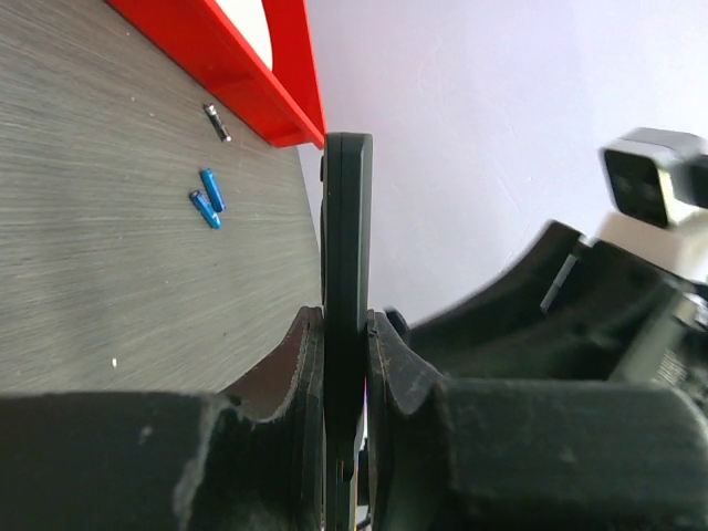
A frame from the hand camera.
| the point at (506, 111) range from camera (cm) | 73.1 |
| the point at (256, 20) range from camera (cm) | 53.6 |
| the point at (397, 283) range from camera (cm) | 78.8 |
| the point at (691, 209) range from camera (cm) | 19.8 |
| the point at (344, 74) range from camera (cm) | 76.9 |
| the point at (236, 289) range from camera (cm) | 43.9 |
